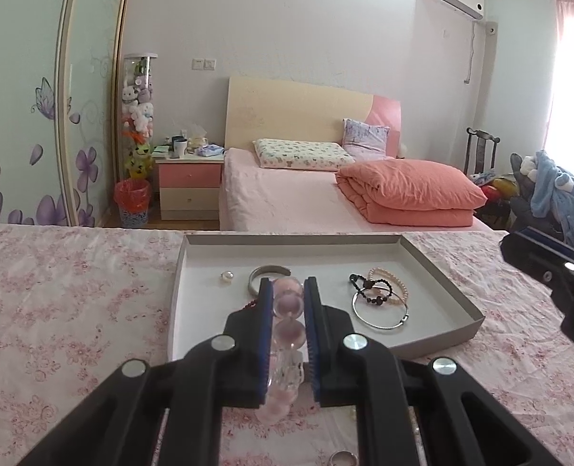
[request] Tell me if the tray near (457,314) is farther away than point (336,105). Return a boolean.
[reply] False
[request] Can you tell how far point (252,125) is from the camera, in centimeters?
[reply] 204.6 cm
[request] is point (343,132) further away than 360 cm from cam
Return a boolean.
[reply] False
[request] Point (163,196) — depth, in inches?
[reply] 73.5 in
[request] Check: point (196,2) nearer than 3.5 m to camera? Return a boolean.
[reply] True
